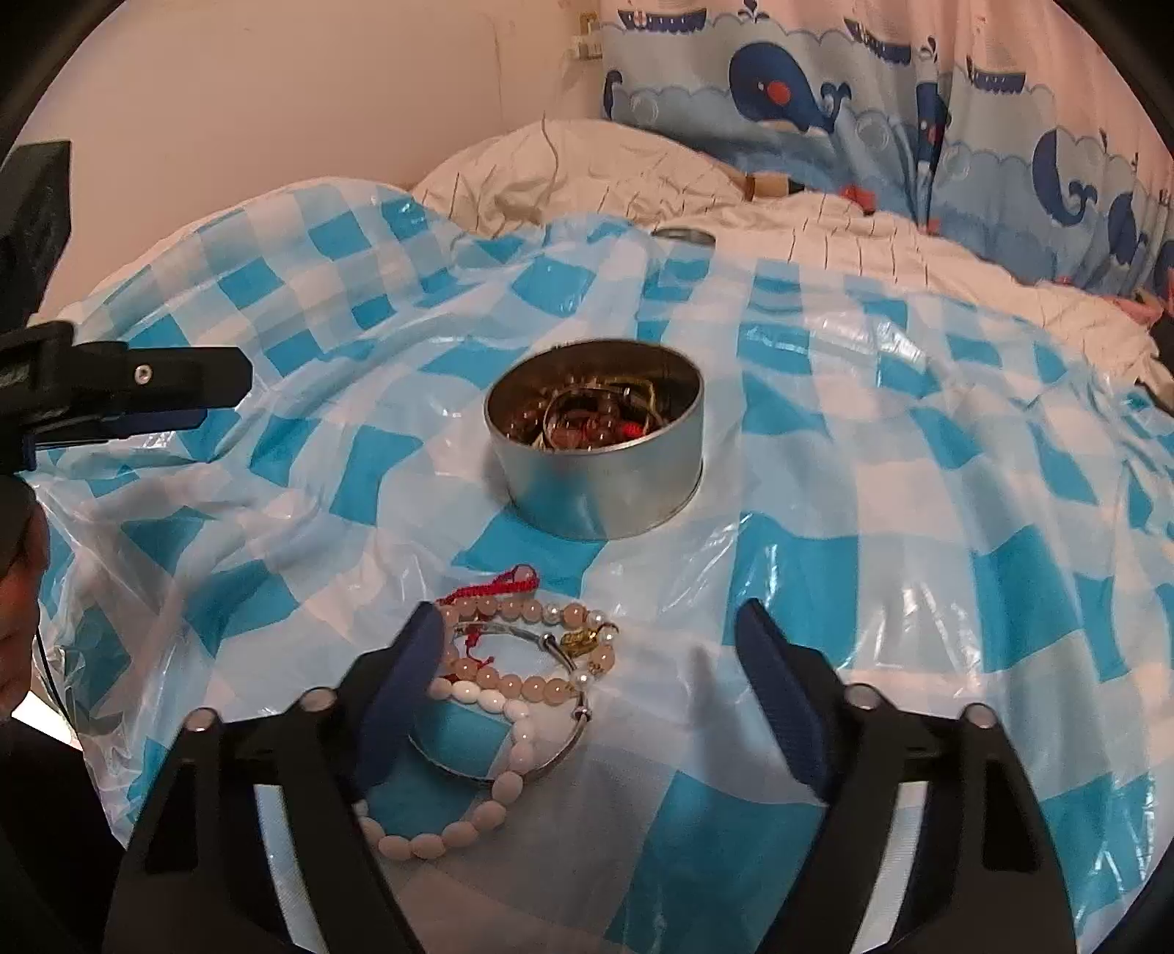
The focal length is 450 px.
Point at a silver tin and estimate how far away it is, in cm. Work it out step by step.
Position in the image: (609, 492)
Endpoints: (491, 439), (701, 439)
Size in pixels = 701 - 491 = 210 px
Actual size ≈ 8.5 cm
Distance from the camera = focal length · actual size / size in pixels = 450 · 8.5 / 210 = 18.2 cm
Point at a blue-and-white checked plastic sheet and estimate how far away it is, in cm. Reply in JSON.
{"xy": [935, 494], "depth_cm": 16.2}
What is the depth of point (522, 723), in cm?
12.4
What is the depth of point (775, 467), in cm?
18.9
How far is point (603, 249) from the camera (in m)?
0.348
